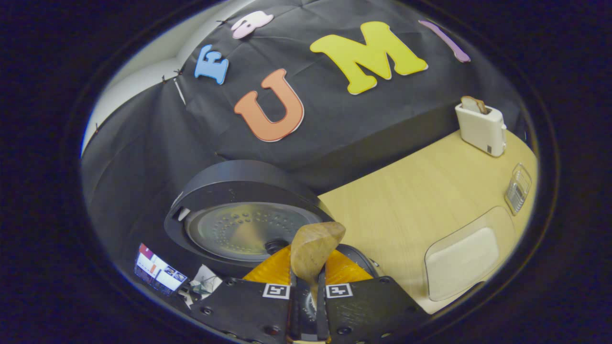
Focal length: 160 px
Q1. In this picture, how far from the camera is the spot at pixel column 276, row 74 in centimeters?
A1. 46.6 centimetres or so.

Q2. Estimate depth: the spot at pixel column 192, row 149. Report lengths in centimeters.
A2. Looks like 61.3 centimetres.

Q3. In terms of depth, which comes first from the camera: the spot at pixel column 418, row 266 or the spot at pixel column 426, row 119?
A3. The spot at pixel column 418, row 266 is in front.

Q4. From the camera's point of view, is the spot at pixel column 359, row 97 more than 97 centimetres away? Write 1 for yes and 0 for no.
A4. 0

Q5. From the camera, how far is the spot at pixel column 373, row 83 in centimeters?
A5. It's roughly 40.1 centimetres from the lens.

